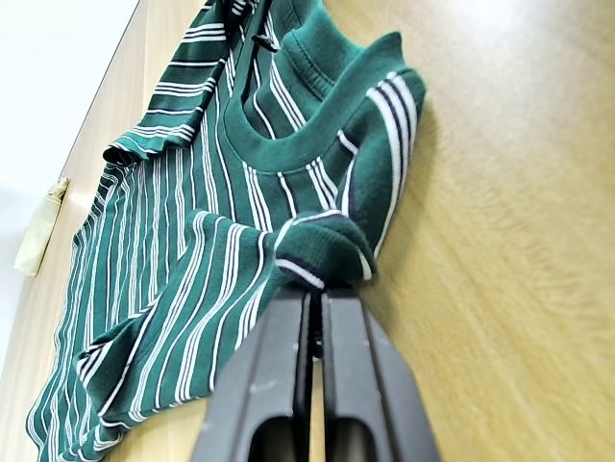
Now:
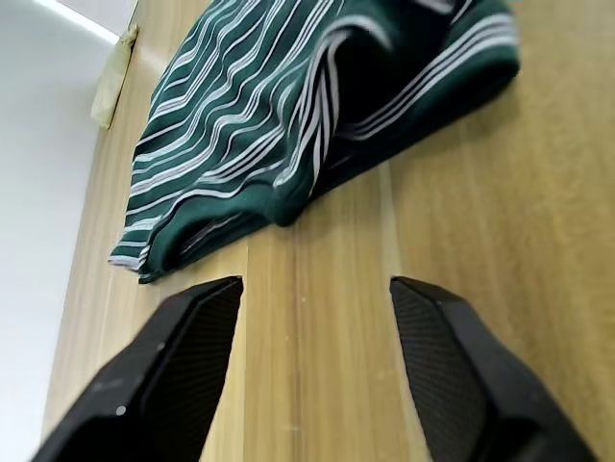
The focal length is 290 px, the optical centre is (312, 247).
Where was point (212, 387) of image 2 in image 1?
on the gripper
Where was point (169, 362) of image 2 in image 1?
on the gripper
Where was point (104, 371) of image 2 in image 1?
on the gripper
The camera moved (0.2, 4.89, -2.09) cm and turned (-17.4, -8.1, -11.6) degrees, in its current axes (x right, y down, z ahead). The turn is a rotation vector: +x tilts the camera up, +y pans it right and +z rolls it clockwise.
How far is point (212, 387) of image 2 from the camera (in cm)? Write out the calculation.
Match in image 1: it moves with the camera, so can't triangulate
Depth by eye ≈ 7.7 cm
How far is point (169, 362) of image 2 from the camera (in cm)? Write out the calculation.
Match in image 1: it moves with the camera, so can't triangulate
Depth by eye ≈ 5.8 cm
